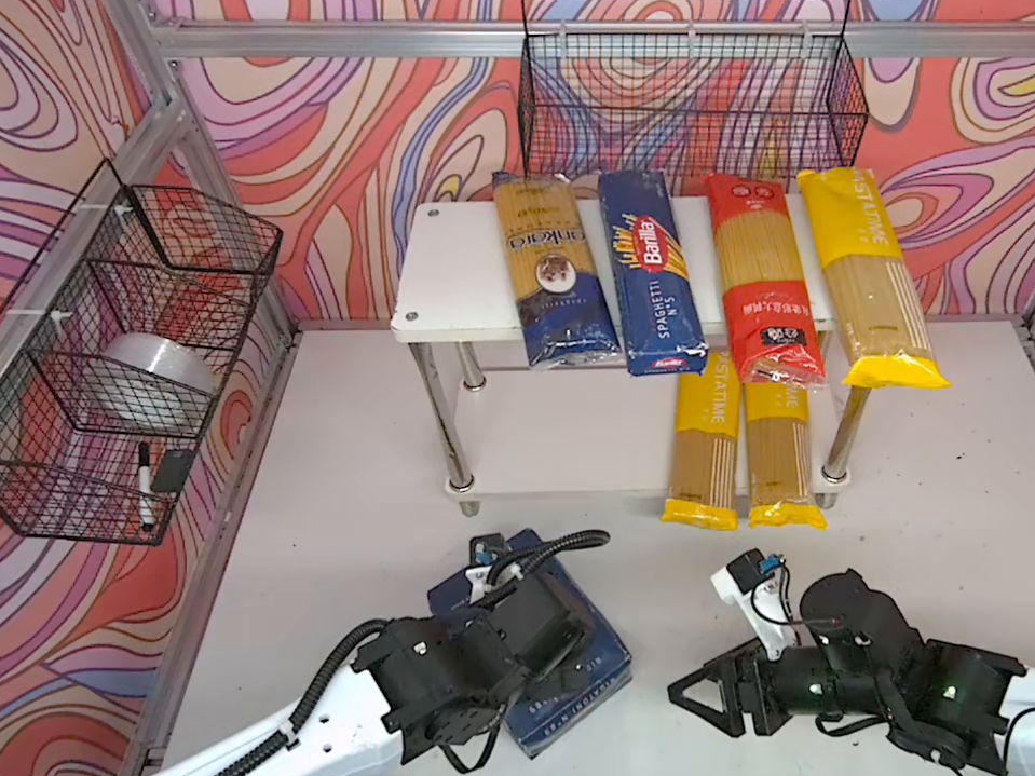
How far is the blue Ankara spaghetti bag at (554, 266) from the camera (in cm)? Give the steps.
Opposite edges: (514, 274), (594, 258)
Real size ≈ 8.0 cm
Apparent size = √((594 - 514)² + (274 - 258)²) = 82 px
Focal length ≈ 790 px
Depth = focal length × real size / apparent size = 790 × 8.0 / 82 = 77.1 cm
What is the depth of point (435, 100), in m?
1.000
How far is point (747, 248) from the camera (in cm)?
78.1
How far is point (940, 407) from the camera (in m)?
1.139
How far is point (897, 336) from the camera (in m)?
0.700
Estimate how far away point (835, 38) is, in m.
0.903
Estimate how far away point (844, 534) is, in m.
1.001
